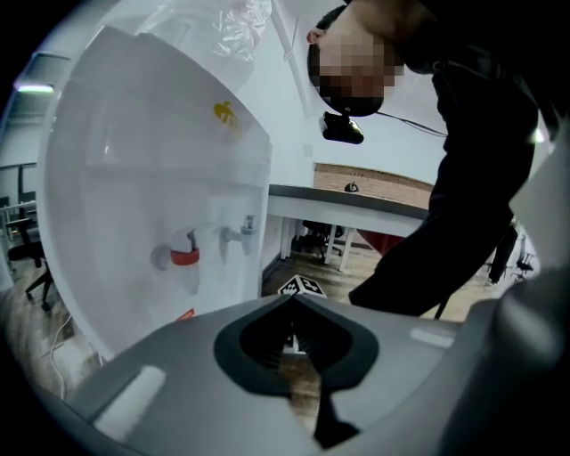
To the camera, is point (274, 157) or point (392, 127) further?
point (392, 127)

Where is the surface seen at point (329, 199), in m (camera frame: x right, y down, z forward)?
(0.096, -0.065, 0.290)

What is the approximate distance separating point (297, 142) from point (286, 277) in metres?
1.457

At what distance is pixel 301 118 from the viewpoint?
1385 millimetres

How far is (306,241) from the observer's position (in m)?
2.133

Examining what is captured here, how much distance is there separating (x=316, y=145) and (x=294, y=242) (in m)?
1.531

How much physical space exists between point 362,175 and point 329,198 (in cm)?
206.5

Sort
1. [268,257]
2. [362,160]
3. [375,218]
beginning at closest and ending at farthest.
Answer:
1. [375,218]
2. [268,257]
3. [362,160]

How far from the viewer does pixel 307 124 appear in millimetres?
1735

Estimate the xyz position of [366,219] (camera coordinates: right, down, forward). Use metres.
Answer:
(0.183, -0.021, 0.281)

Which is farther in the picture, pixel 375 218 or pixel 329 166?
pixel 329 166

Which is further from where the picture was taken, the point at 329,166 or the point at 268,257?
the point at 329,166

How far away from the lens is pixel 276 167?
38.93 inches

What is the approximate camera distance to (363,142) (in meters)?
1.635

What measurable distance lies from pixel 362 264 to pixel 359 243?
0.720m

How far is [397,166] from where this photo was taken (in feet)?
5.237

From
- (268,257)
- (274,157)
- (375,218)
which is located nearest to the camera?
(375,218)

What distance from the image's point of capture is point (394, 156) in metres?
1.569

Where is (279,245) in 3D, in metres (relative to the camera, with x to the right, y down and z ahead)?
(-0.078, 0.180, 1.440)

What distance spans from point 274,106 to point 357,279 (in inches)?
64.68

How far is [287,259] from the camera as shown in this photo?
59.53 inches

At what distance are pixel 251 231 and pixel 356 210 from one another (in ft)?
0.751

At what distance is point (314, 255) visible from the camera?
1.701 meters
